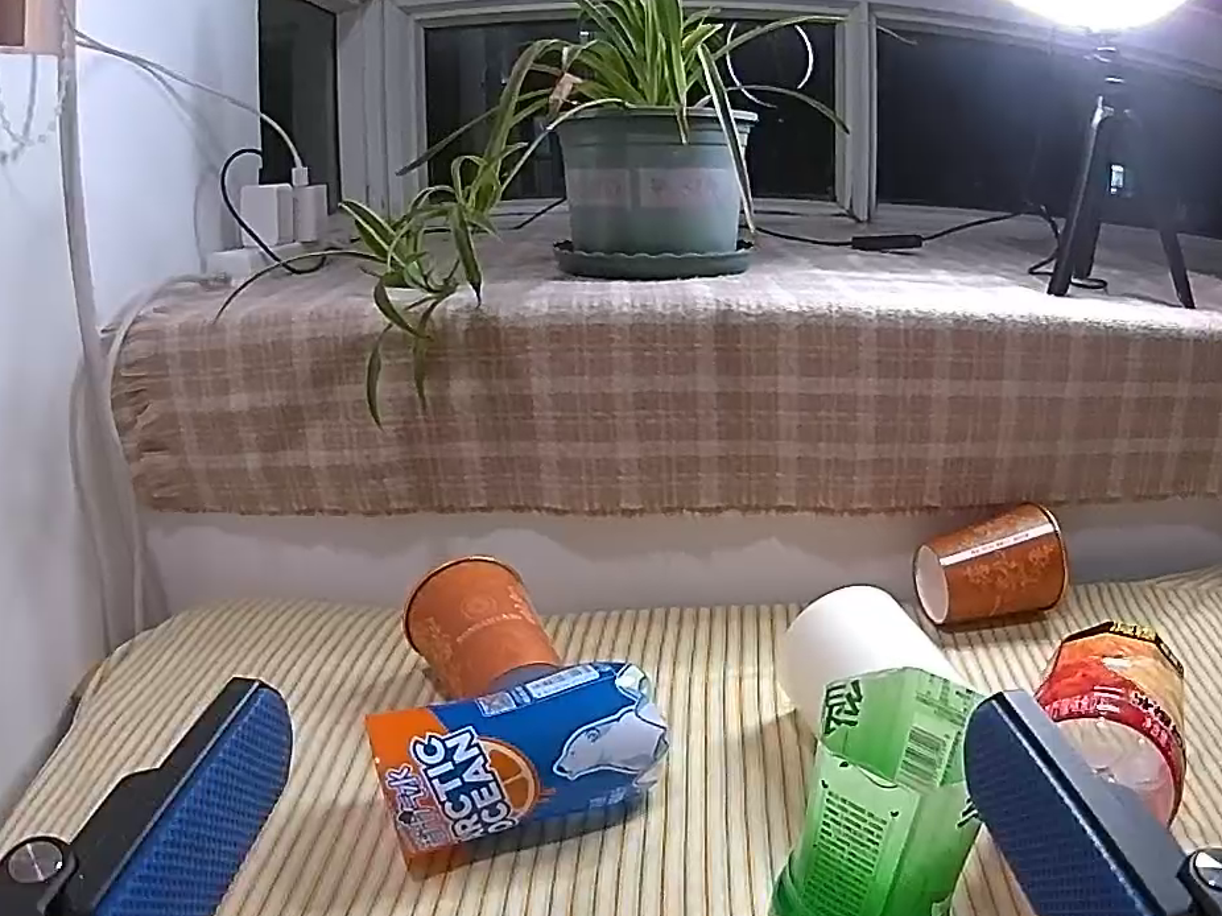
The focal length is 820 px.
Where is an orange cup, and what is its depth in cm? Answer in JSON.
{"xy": [474, 624], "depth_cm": 38.7}
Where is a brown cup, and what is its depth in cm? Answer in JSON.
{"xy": [1002, 564], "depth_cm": 44.1}
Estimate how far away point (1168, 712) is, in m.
0.263
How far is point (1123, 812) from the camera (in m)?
0.072
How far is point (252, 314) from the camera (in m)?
0.461
